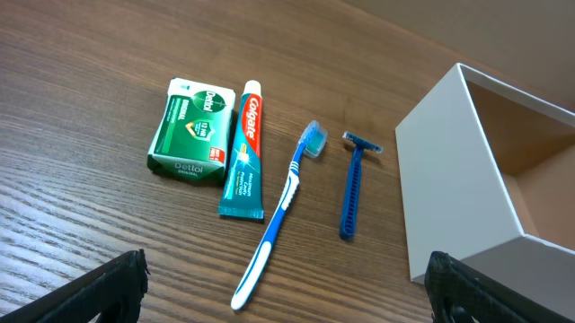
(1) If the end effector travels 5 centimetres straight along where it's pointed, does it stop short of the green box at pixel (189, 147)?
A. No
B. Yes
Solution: B.
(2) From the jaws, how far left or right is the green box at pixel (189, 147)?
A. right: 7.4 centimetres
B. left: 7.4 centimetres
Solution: B.
